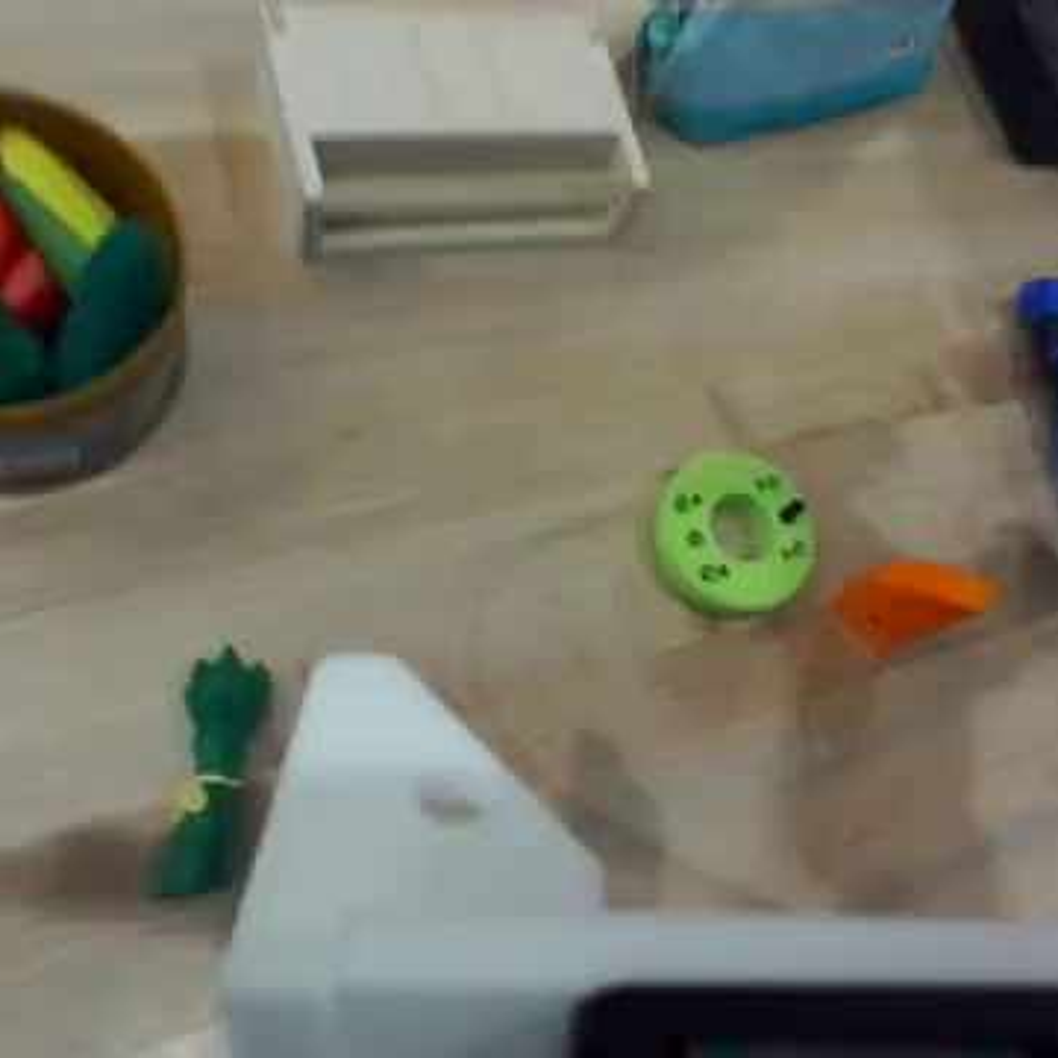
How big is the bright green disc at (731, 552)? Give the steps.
Real size ≈ 8.8 cm
Edge pixels: (731, 454), (731, 615)
Apparent size = 615 - 454 = 161 px
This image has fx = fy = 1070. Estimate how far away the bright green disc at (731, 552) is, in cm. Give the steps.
Depth = focal length × real size / apparent size = 1070 × 8.8 / 161 = 58.5 cm
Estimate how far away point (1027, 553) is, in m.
0.650
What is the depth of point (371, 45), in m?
0.541
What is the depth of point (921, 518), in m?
0.632
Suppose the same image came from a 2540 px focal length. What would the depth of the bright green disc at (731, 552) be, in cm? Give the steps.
Depth = focal length × real size / apparent size = 2540 × 8.8 / 161 = 138.8 cm
